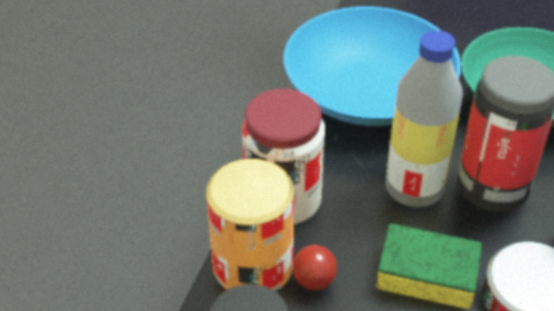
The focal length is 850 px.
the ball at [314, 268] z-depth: 750 mm
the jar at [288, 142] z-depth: 747 mm
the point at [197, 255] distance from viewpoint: 1837 mm
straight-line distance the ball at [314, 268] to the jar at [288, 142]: 114 mm
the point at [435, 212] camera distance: 841 mm
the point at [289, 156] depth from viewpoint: 756 mm
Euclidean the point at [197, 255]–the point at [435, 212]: 1061 mm
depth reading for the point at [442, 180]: 832 mm
